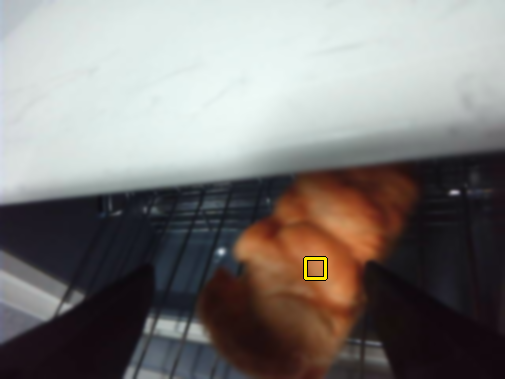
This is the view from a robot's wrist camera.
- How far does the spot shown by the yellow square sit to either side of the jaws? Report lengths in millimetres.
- right 20 millimetres
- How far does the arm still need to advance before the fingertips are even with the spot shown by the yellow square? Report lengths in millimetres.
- 6 millimetres
